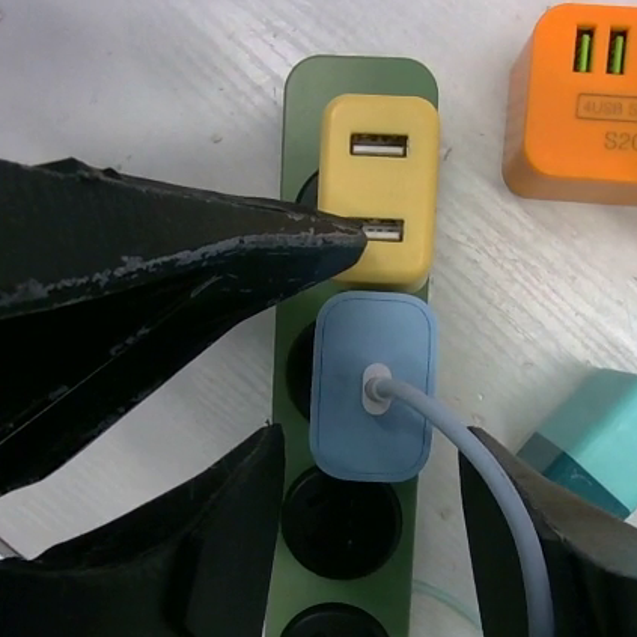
Question: Counting pixel columns from the left edge, does the green plastic power strip sit in a higher-numbered column than the teal USB plug at (x=621, y=432)?
Answer: no

Question: After a quarter turn counterclockwise, is the yellow USB plug at (x=380, y=139) below or above the orange USB hub?
Answer: below

Question: To make space for a caption beside the teal USB plug at (x=621, y=432), away from the yellow USB plug at (x=380, y=139), should the image be padded on the left or right edge?
Answer: right

Question: Rotating the image by a full turn, which half holds the orange USB hub, right or left?
Answer: right

Question: Printing this photo line by line beginning at the top, would the teal USB plug at (x=621, y=432) start printing earlier than the green plastic power strip?
Answer: no

Question: Scrolling through this picture from its upper end, which of the green plastic power strip or the teal USB plug at (x=621, y=432) do you come across first?
Answer: the green plastic power strip

